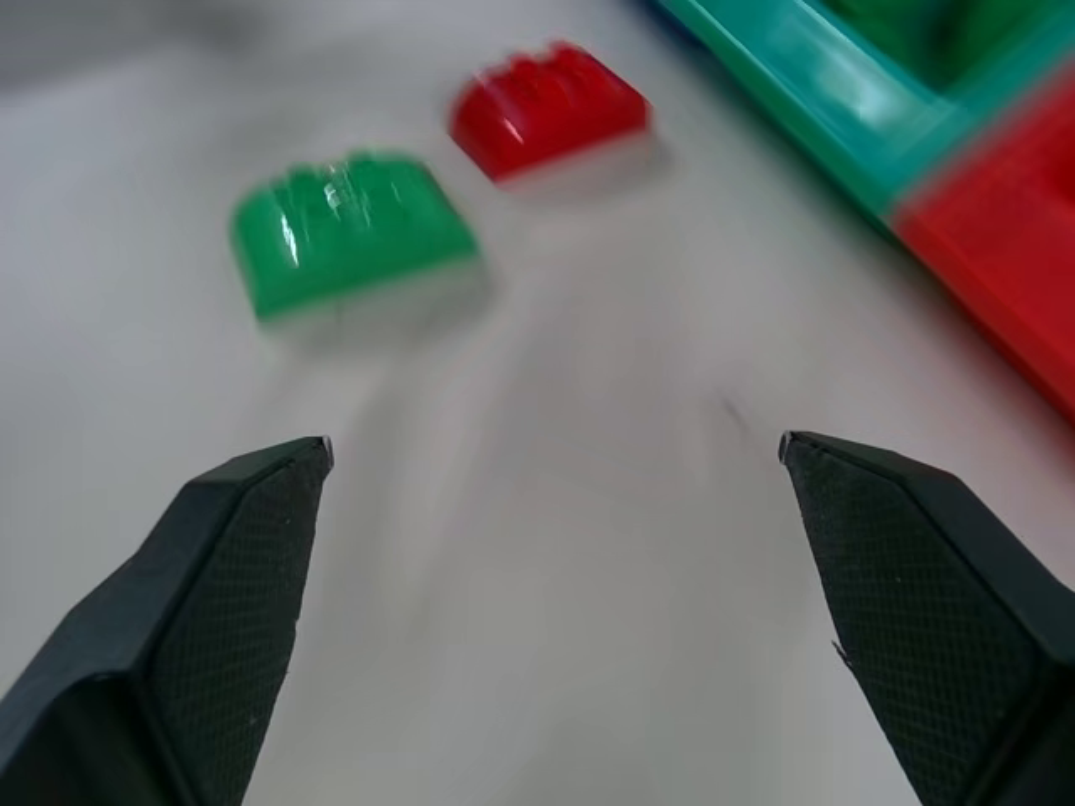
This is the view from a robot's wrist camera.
How wide do my fingers need to spread to hold the small green block at pixel 333,227? 0.036 metres
What is the distance between the small green block at pixel 333,227 and the red block at pixel 528,113, measured point to point? 0.076 metres
Give the true size of the red block at pixel 528,113 along its longest axis. 0.057 metres
